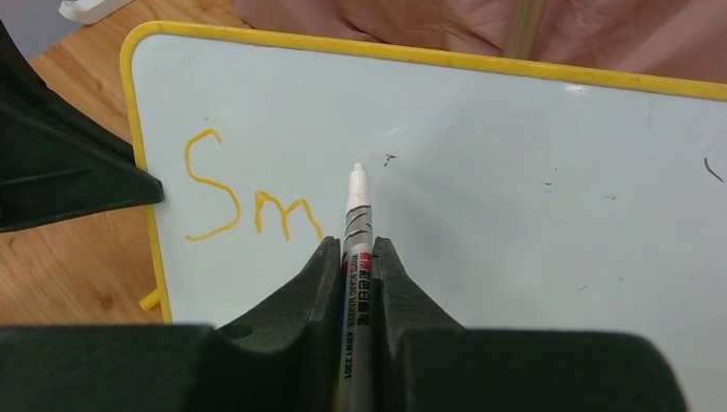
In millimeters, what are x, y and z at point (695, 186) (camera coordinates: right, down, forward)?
(137, -8, 180)

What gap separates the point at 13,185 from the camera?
221mm

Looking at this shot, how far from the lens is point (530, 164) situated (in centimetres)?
19.7

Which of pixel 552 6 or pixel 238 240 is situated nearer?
pixel 238 240

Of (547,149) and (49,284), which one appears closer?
(547,149)

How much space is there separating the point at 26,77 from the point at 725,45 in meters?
0.421

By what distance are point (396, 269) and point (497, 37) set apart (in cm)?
33.5

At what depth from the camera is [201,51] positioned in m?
0.204

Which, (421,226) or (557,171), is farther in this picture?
(421,226)

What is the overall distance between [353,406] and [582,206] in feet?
0.502

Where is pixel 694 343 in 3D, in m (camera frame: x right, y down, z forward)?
(0.156, 0.065, 0.208)

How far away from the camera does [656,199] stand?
186 mm

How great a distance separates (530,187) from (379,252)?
0.105 m

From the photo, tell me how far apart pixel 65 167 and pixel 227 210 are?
82 millimetres

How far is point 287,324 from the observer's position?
0.080 metres

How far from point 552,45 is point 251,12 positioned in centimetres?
29.5

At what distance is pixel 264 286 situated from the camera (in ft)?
0.846

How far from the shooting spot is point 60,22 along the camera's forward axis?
58.8 centimetres

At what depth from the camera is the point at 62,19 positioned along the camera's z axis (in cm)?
58.7

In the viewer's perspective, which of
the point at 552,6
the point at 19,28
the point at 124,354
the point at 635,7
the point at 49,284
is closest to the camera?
the point at 124,354

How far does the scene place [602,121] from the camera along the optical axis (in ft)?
0.587

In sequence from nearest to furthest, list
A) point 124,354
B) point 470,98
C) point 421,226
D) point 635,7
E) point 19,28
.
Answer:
point 124,354
point 470,98
point 421,226
point 635,7
point 19,28

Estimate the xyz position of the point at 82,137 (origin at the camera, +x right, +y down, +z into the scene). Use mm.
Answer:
(-140, -34, 226)
